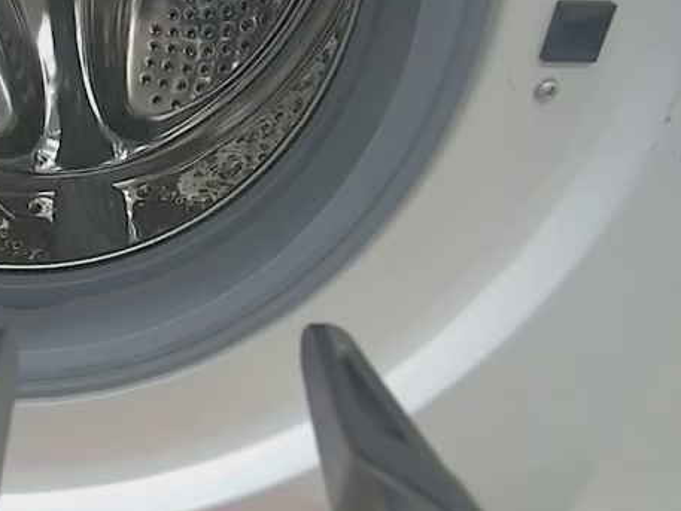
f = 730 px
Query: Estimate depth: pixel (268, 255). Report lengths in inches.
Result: 11.9 in
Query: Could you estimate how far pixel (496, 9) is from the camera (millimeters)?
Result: 265 mm
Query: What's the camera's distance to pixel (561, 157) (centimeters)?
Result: 30.2 cm
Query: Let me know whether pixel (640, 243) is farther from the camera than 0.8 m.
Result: no
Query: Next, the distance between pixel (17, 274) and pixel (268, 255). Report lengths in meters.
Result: 0.106 m
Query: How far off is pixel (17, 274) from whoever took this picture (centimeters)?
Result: 28.5 cm
